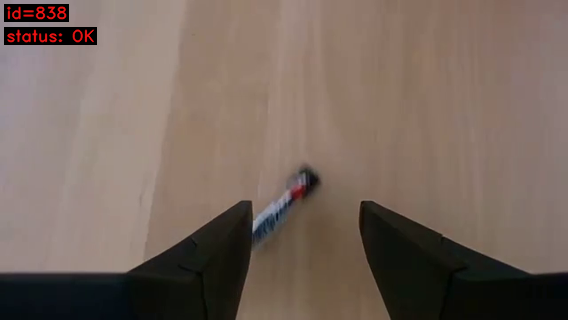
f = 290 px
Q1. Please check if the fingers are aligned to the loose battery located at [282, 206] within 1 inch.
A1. yes

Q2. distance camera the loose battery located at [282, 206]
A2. 5.1 inches

